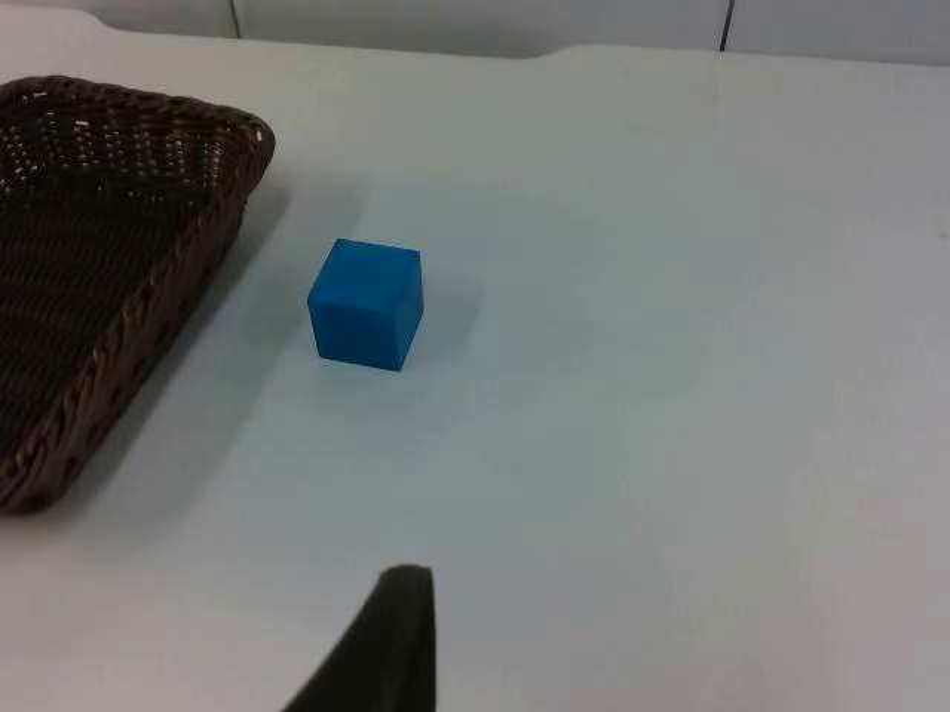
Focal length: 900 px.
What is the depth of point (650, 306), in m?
0.541
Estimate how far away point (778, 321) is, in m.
0.532
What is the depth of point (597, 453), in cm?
47.0
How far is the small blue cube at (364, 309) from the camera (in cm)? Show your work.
Actual size ≈ 6.6 cm
Endpoints: (355, 362), (376, 245)
Size in pixels = √((376 − 355)² + (362 − 245)²) = 119 px
Distance from the camera = focal length × actual size / size in pixels = 900 × 6.6 / 119 = 49.9 cm
